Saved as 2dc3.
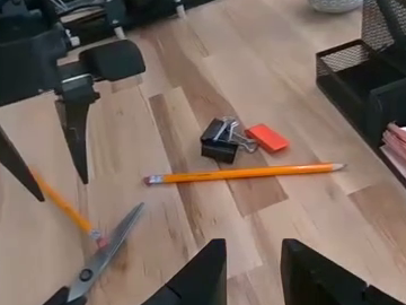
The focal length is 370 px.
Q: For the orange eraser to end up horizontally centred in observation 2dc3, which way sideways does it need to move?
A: left
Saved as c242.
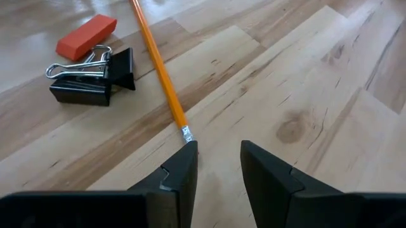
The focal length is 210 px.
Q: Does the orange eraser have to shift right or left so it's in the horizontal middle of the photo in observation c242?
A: right
